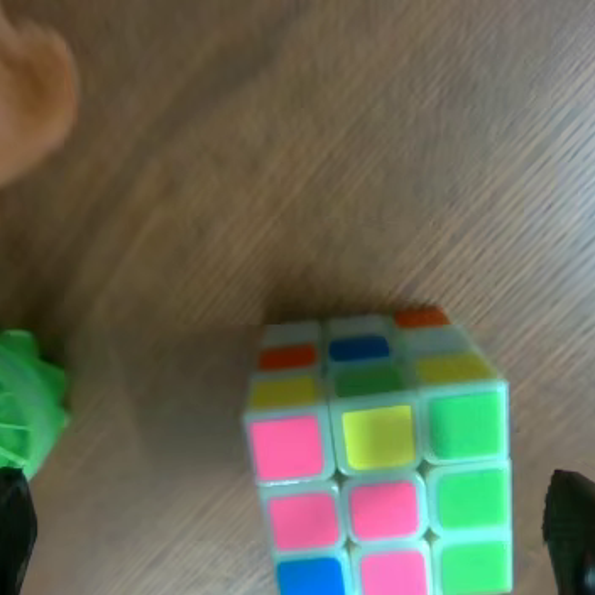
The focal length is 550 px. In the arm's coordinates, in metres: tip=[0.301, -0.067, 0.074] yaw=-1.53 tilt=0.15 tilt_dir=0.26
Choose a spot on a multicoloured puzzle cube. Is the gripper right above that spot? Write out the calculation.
Multicoloured puzzle cube: at (376, 416)
Spot straight below the gripper: (279, 432)
Error right in the image ~ 0.020 m
Error up in the image ~ 0.004 m
Image right, in the arm's axes = (cos(yaw), sin(yaw)) = (cos(-1.53), sin(-1.53)) = (0.041, -0.999)
Image up, in the arm's axes = (-sin(yaw), cos(yaw)) = (0.999, 0.041)
Move = error right * image right + error up * image up = 0.020 * (0.041, -0.999) + 0.004 * (0.999, 0.041) = (0.005, -0.020) m
Goal = tip + move = (0.301, -0.067) + (0.005, -0.020) = (0.306, -0.087) m
Distance to move = sqrt(0.005**2 + (-0.020)**2) = 0.021 m
Lined up (within 0.02 m)? 0.021 >= 0.02, so no
